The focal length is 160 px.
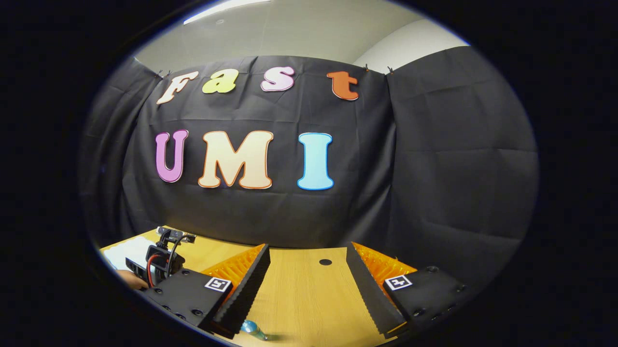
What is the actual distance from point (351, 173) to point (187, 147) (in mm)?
862

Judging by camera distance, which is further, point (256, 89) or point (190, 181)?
point (256, 89)

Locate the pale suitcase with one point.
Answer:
[128, 251]

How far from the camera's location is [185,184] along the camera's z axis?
23.71 inches

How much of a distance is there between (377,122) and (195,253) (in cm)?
122.7

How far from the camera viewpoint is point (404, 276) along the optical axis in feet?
0.22

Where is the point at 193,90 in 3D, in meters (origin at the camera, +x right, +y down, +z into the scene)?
(-0.711, -0.614, 0.603)

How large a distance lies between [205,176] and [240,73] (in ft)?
2.36

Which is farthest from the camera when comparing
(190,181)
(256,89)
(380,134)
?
(380,134)

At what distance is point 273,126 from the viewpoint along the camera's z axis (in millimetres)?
718

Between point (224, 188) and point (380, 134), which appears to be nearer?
point (224, 188)

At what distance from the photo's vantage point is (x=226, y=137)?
659 millimetres

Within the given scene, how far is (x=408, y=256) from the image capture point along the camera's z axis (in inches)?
24.78

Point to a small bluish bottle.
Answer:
(252, 329)

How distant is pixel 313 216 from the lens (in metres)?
0.72

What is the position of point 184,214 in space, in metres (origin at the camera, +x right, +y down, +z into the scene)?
(-0.659, 0.221, 0.606)

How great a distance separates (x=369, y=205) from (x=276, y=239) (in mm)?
543

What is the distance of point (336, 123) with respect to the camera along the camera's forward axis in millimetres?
768

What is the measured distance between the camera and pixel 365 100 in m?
0.80
